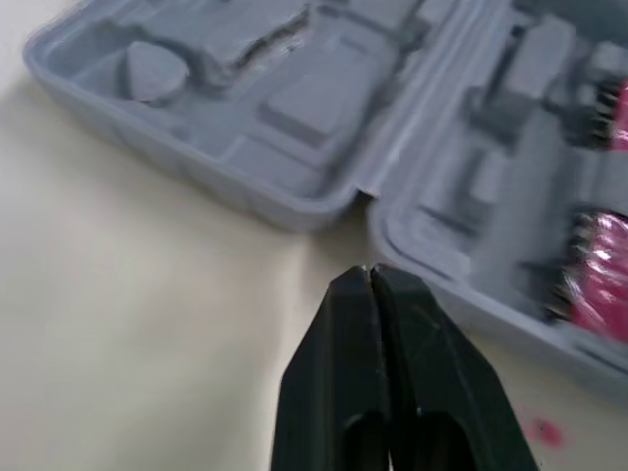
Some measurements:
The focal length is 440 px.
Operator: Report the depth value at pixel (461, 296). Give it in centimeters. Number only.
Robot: 11.7
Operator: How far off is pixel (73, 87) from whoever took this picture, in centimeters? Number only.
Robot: 14.2
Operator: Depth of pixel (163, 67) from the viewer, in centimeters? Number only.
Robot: 16.0
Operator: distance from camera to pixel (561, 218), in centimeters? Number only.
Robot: 14.8
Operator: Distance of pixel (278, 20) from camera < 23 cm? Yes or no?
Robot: Yes.
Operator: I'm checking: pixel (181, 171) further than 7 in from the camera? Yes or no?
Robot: No.
